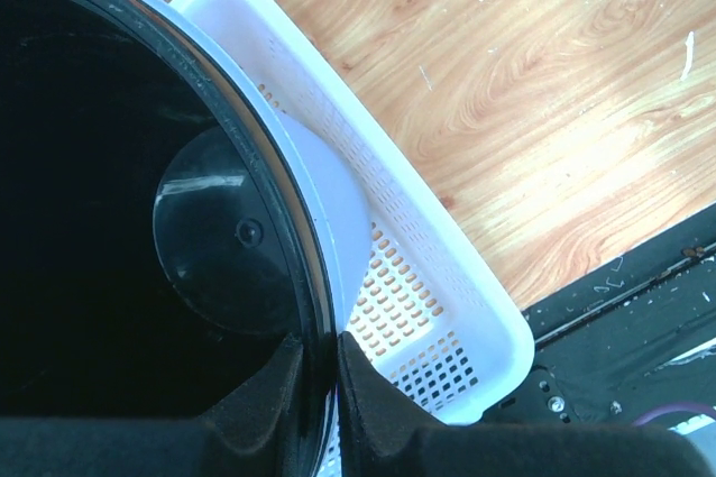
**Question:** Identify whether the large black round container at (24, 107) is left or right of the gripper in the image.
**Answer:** left

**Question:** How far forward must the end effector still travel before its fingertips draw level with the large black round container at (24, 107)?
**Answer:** about 8 centimeters

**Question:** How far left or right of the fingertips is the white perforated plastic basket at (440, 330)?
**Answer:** 10 centimeters to the right

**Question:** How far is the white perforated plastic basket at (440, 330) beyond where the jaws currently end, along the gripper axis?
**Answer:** about 15 centimeters

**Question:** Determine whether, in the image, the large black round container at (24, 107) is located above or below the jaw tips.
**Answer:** above

